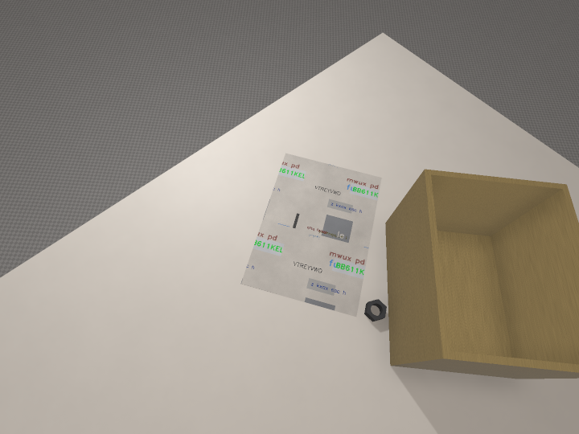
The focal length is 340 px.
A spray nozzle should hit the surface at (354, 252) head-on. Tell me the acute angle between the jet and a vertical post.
0 degrees

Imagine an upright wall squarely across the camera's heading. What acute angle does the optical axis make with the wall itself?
26 degrees

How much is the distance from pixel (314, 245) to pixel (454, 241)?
27 centimeters

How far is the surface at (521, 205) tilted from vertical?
0 degrees

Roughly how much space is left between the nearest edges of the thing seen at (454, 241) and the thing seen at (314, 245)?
2 centimeters

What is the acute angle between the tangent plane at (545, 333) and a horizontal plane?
90 degrees

